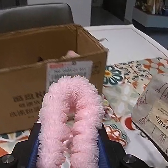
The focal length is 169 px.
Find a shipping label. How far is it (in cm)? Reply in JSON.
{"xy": [67, 69], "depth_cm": 26.1}
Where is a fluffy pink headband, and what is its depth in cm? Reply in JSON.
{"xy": [70, 142], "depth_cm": 10.2}
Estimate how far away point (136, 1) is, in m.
2.310
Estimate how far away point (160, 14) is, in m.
2.132
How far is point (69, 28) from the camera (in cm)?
36.8
